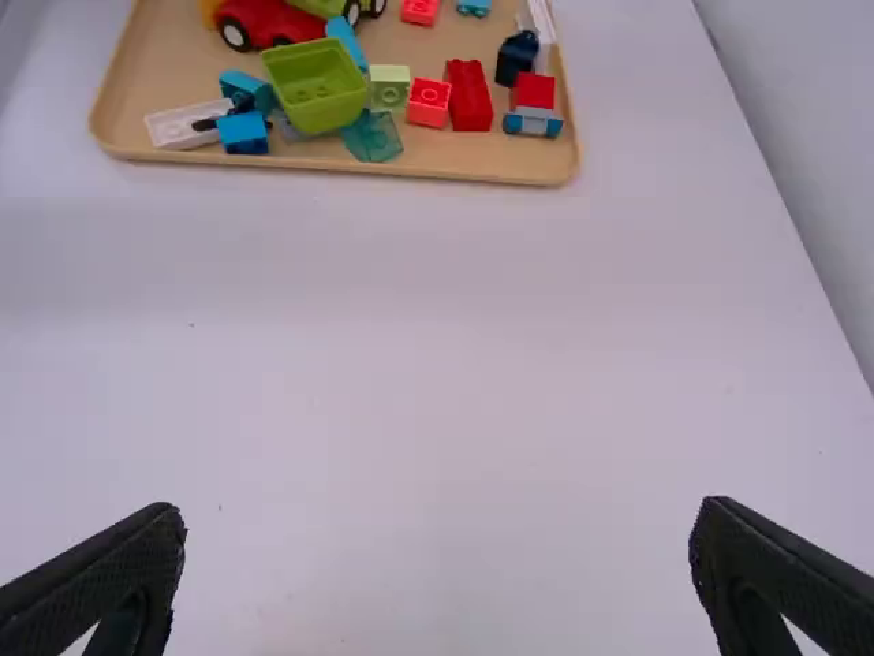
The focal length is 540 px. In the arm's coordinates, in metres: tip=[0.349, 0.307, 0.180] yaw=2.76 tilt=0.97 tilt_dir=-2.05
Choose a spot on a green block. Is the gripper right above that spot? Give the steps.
Green block: at (389, 81)
Where the gripper would land: (387, 598)
Gap right in the image ≈ -0.016 m
Gap up in the image ≈ 0.361 m
Image right, in the arm's axes = (cos(yaw), sin(yaw)) = (cos(2.76), sin(2.76)) = (-0.928, 0.372)
Image up, in the arm's axes = (-sin(yaw), cos(yaw)) = (-0.372, -0.928)
Move = gap right × image right + gap up × image up = -0.016 × (-0.928, 0.372) + 0.361 × (-0.372, -0.928) = (-0.119, -0.341) m
Target = tip + move = (0.349, 0.307) + (-0.119, -0.341) = (0.230, -0.034) m
Distance to move = √((-0.119)² + (-0.341)²) = 0.361 m
Lined up (within 0.02 m)? 0.361 ≥ 0.02, so no
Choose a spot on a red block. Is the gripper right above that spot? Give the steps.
Red block: at (471, 112)
Where the gripper would land: (387, 598)
Gap right in the image ≈ 0.051 m
Gap up in the image ≈ 0.351 m
Image right, in the arm's axes = (cos(yaw), sin(yaw)) = (cos(2.76), sin(2.76)) = (-0.928, 0.372)
Image up, in the arm's axes = (-sin(yaw), cos(yaw)) = (-0.372, -0.928)
Move = gap right × image right + gap up × image up = 0.051 × (-0.928, 0.372) + 0.351 × (-0.372, -0.928) = (-0.178, -0.307) m
Target = tip + move = (0.349, 0.307) + (-0.178, -0.307) = (0.171, 0.000) m
Distance to move = √((-0.178)² + (-0.307)²) = 0.355 m
Lined up (within 0.02 m)? 0.355 ≥ 0.02, so no
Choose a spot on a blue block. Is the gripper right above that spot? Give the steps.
Blue block: at (241, 130)
Where the gripper would land: (387, 598)
Gap right in the image ≈ -0.118 m
Gap up in the image ≈ 0.294 m
Image right, in the arm's axes = (cos(yaw), sin(yaw)) = (cos(2.76), sin(2.76)) = (-0.928, 0.372)
Image up, in the arm's axes = (-sin(yaw), cos(yaw)) = (-0.372, -0.928)
Move = gap right × image right + gap up × image up = -0.118 × (-0.928, 0.372) + 0.294 × (-0.372, -0.928) = (0.000, -0.317) m
Target = tip + move = (0.349, 0.307) + (0.000, -0.317) = (0.349, -0.010) m
Distance to move = √(0.000² + (-0.317)²) = 0.317 m
Lined up (within 0.02 m)? 0.317 ≥ 0.02, so no
